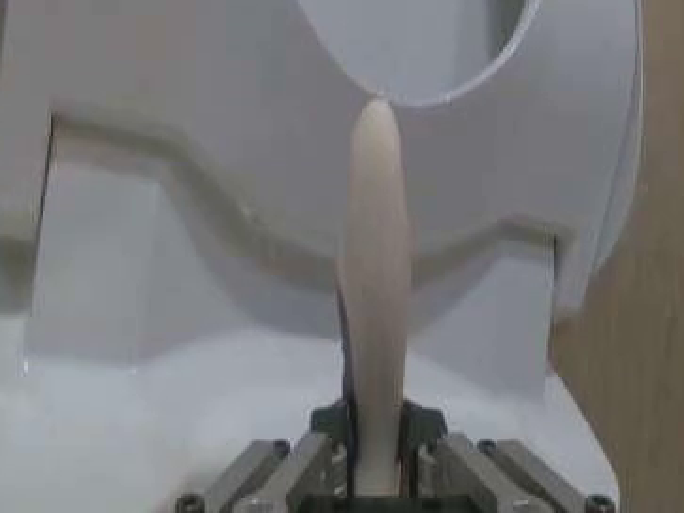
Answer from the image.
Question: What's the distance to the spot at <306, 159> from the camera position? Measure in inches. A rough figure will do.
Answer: 13 in

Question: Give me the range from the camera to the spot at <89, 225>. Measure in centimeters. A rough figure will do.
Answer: 29 cm

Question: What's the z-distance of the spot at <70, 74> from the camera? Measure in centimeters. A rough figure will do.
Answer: 28 cm

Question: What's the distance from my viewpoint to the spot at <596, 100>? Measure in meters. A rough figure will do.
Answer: 0.40 m

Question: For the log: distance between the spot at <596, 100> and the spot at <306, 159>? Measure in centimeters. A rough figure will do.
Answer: 20 cm

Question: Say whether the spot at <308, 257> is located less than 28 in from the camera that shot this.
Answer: Yes

